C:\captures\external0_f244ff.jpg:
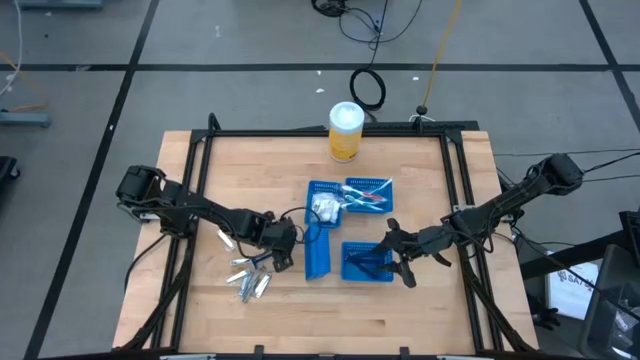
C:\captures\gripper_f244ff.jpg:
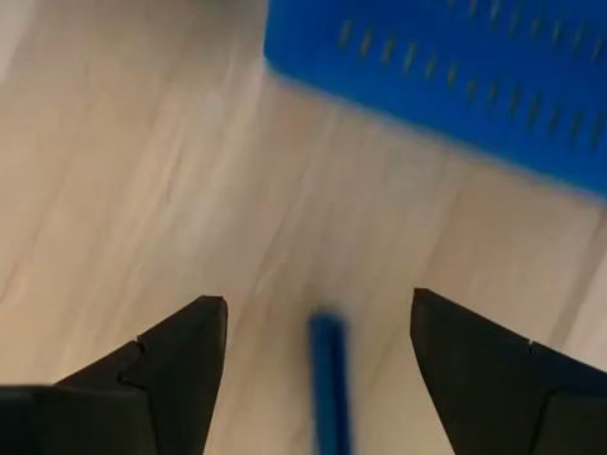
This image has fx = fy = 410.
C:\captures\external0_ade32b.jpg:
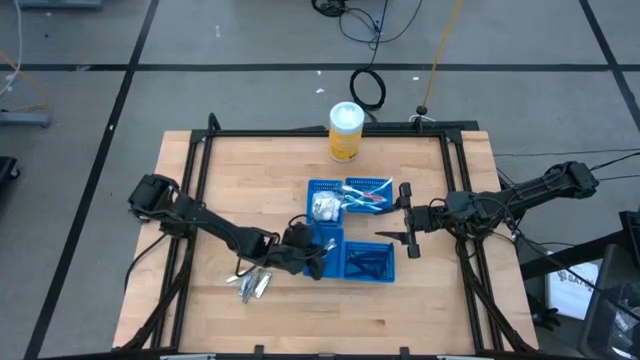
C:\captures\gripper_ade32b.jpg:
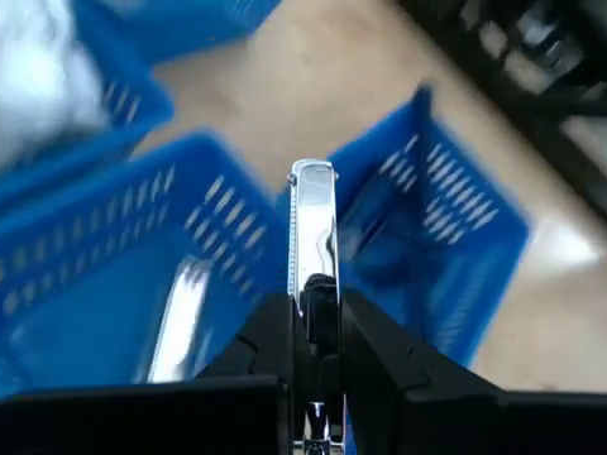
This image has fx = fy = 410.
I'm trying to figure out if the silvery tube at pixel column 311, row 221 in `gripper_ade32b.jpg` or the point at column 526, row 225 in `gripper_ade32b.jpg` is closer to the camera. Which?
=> silvery tube at pixel column 311, row 221 in `gripper_ade32b.jpg`
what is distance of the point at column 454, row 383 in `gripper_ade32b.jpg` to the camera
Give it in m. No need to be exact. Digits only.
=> 0.06
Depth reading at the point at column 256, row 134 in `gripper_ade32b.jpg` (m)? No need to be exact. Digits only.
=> 0.26
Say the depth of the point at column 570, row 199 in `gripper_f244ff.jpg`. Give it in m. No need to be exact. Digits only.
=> 0.14
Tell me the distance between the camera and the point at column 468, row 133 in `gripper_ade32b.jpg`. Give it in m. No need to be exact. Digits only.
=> 0.40
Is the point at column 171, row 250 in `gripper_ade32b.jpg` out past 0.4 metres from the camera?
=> No
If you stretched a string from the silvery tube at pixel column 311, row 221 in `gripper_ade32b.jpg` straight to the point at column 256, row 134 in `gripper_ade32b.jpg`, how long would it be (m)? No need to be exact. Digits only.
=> 0.17
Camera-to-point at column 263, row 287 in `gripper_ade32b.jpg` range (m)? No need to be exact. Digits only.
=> 0.19
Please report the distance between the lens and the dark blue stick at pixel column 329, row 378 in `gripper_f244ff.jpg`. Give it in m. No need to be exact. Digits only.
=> 0.13
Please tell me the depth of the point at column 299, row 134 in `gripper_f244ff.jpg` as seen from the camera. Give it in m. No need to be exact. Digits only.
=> 0.13
